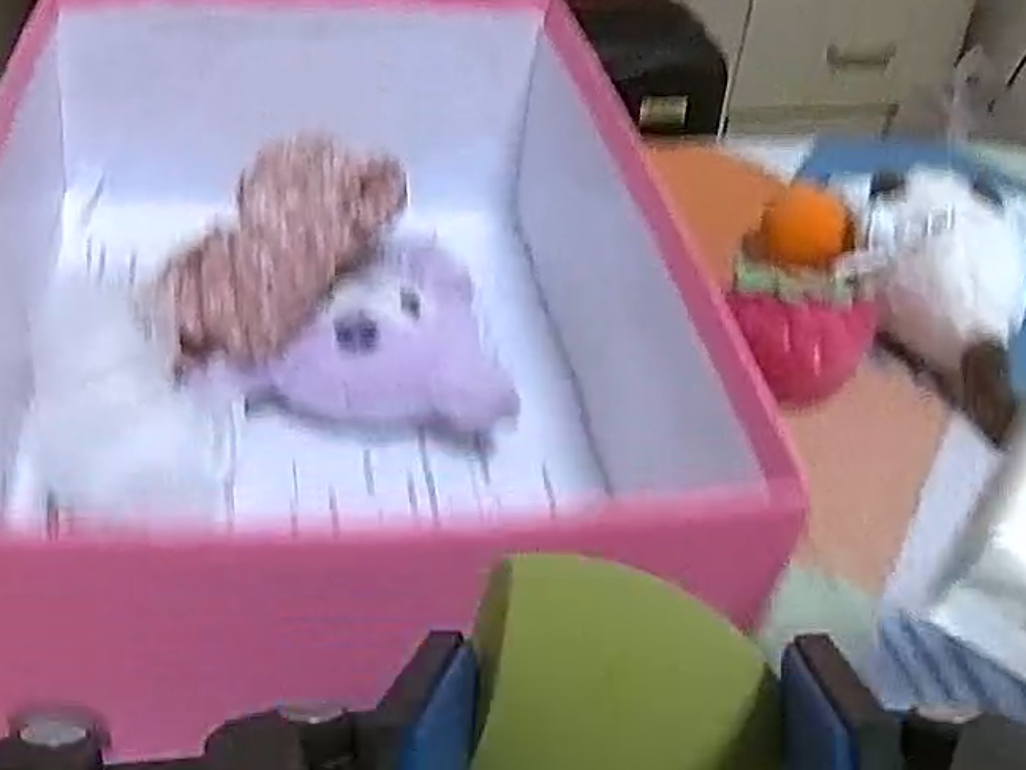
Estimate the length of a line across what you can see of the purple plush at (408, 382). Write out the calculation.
Real size ≈ 6.5 cm
Edge pixels: (326, 302), (465, 437)
Apparent size = √((465 − 326)² + (437 − 302)²) = 194 px
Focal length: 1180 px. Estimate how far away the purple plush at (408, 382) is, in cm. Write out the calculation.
Distance from the camera = focal length × real size / apparent size = 1180 × 6.5 / 194 = 39.5 cm
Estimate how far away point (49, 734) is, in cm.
9.6
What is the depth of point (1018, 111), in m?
1.42
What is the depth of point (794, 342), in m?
0.44
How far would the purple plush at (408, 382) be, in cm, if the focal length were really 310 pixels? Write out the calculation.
Distance from the camera = focal length × real size / apparent size = 310 × 6.5 / 194 = 10.4 cm
